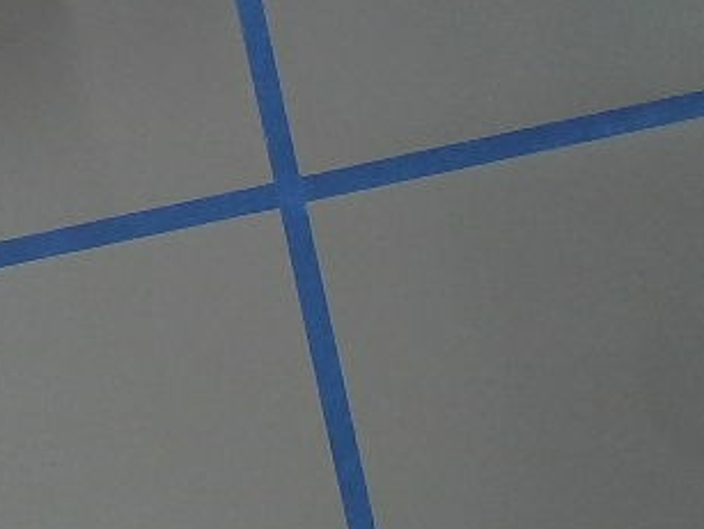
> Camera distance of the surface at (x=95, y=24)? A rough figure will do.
about 40 centimeters
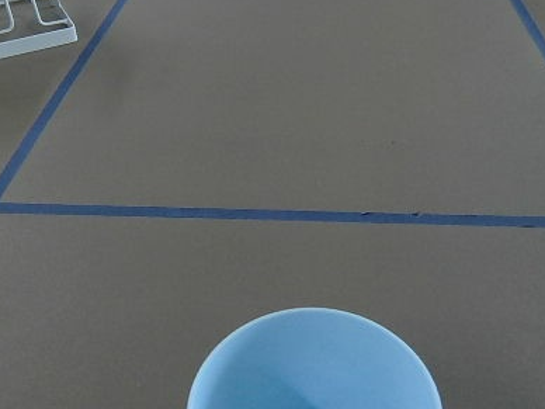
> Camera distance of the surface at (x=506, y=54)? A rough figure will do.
about 55 centimeters
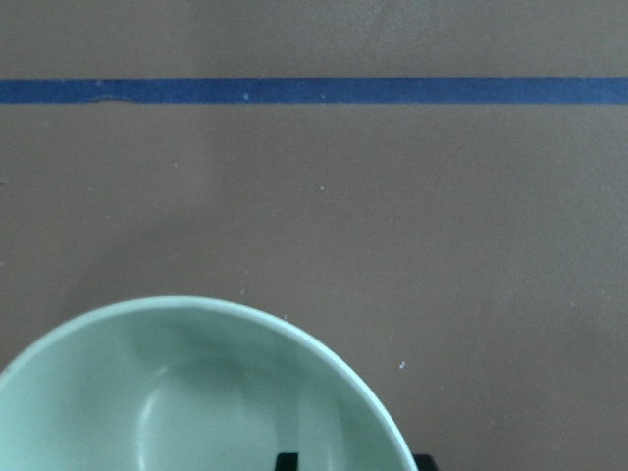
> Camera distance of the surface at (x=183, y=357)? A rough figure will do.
about 17 centimeters
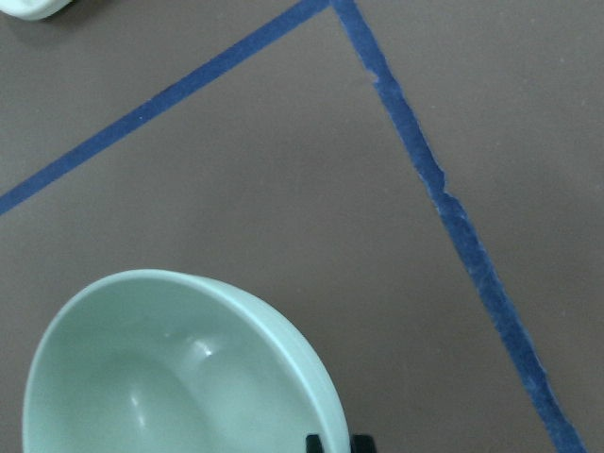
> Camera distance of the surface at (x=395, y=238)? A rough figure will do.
about 19 centimeters
